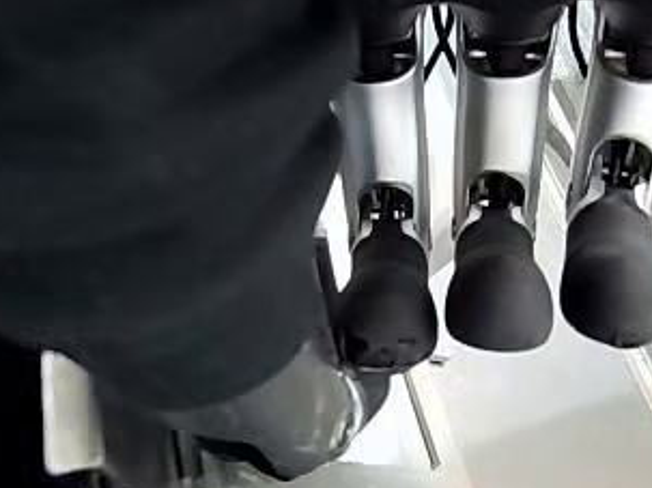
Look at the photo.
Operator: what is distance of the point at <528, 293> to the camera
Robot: Approximately 13.0 centimetres.
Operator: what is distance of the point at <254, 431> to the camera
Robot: Approximately 11.7 centimetres.
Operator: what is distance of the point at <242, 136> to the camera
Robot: Approximately 7.4 centimetres.
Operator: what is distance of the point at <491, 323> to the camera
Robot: Approximately 12.9 centimetres.
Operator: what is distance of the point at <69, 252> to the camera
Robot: Approximately 7.7 centimetres.
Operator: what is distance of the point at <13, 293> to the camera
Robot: Approximately 8.1 centimetres.
